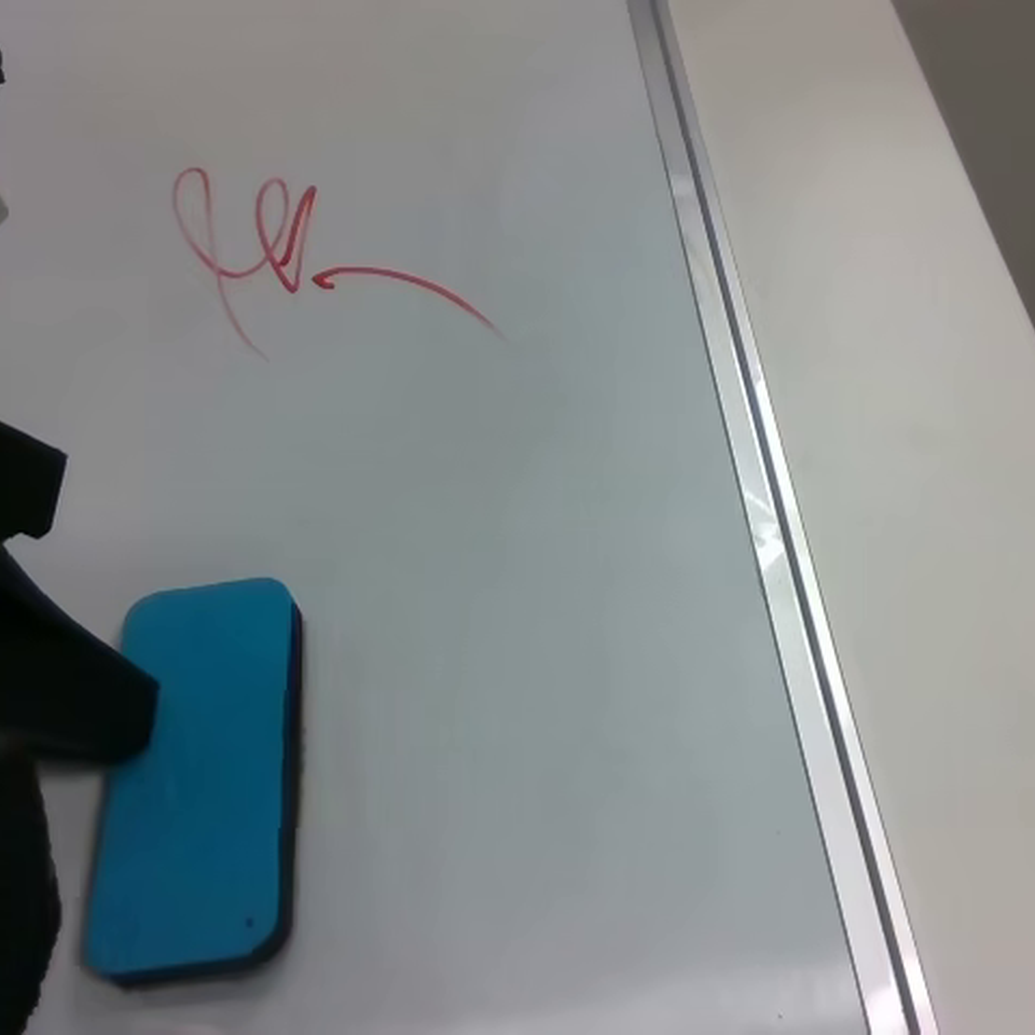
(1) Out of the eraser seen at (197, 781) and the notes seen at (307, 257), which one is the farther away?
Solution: The notes is further.
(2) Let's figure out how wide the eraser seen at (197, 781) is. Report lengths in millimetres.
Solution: 56 mm or so.
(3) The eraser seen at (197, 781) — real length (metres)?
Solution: Probably 0.125 m.
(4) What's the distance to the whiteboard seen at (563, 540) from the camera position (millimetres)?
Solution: 452 mm.
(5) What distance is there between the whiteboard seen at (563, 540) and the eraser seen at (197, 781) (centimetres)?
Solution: Approximately 14.5 cm.
